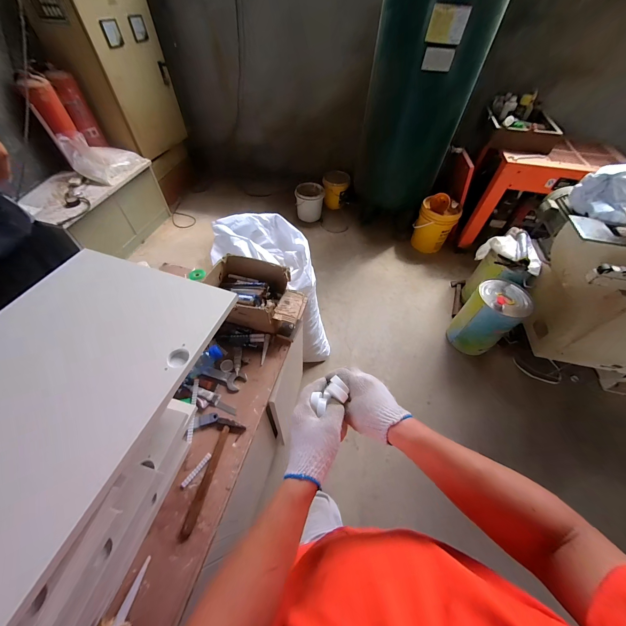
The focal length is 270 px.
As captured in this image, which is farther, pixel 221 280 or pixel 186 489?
pixel 221 280

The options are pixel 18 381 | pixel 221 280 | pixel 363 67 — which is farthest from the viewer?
pixel 363 67

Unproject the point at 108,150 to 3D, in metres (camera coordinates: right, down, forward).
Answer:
(-1.435, -1.142, 1.863)

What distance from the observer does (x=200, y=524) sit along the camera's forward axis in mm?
577

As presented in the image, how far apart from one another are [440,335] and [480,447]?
69.5 centimetres

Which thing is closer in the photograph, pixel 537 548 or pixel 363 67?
pixel 537 548

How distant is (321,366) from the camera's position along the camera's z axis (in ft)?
5.325

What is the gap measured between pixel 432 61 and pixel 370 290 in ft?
4.429

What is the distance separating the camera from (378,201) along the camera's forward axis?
233.5cm

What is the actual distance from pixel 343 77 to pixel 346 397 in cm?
261.8

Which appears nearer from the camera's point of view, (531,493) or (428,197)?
(531,493)

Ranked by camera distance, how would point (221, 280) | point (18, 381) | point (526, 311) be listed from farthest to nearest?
point (526, 311), point (221, 280), point (18, 381)

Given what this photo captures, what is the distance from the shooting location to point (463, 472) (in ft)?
1.158

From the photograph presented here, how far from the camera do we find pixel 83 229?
69.26 inches

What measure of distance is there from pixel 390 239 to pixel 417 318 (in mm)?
930

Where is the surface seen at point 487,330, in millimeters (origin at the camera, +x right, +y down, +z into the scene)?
(999, 101, 1523)

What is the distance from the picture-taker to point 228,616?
0.968 ft

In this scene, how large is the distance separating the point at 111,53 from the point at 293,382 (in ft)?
7.841

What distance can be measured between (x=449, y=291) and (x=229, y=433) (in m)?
1.910

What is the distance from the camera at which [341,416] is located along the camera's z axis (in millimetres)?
408

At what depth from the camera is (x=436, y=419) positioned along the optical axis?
1.602 metres

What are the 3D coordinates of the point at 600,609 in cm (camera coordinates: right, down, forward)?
(24.7, 25.4, 22.8)

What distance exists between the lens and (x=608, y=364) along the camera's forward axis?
149.9cm
